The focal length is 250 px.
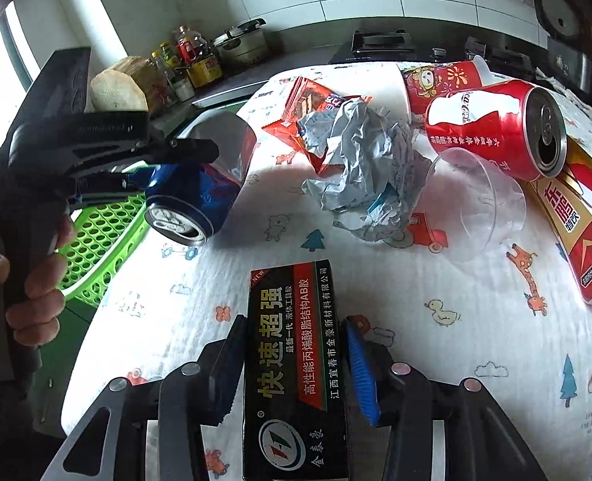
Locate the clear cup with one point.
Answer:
(479,209)

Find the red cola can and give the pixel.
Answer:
[495, 127]

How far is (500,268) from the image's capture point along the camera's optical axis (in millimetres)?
121

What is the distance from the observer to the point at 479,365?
94 millimetres

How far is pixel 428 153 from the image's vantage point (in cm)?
20.3

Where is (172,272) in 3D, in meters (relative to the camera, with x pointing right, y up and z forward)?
(-0.103, -0.026, 0.193)

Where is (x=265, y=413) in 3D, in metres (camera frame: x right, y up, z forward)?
(-0.012, -0.067, 0.082)

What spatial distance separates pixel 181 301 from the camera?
0.562 ft

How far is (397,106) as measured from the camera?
21.4 cm

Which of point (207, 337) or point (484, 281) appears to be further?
point (207, 337)

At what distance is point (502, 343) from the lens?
3.74 inches

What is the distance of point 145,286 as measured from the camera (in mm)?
192

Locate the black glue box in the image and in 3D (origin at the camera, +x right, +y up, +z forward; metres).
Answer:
(290, 349), at (-0.002, -0.046, 0.101)

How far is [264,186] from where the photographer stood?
0.752 ft

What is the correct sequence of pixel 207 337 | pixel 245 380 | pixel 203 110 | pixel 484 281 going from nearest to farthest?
pixel 245 380, pixel 484 281, pixel 207 337, pixel 203 110

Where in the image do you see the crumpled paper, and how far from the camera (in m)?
[360,164], 0.134 m

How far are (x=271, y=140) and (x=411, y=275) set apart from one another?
227 millimetres

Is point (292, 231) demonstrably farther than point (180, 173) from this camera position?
Yes

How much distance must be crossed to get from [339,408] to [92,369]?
217 mm

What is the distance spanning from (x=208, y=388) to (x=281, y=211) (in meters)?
0.153

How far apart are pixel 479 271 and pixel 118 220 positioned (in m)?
0.554
